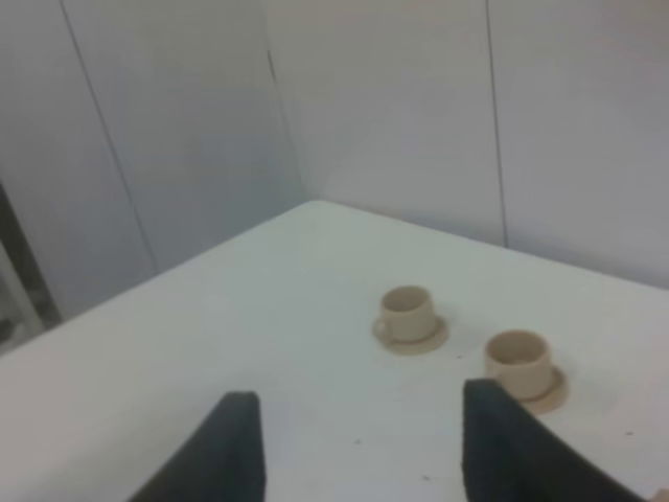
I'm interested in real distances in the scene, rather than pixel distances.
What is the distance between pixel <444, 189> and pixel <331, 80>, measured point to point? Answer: Around 9.3 inches, point to point.
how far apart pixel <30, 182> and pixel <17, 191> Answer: The distance is about 2.7 inches.
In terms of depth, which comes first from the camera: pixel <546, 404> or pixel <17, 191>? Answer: It looks like pixel <546, 404> is nearer.
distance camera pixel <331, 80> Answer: 35.4 inches or so.
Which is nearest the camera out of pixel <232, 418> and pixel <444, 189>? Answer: Pixel <232, 418> is closer to the camera.
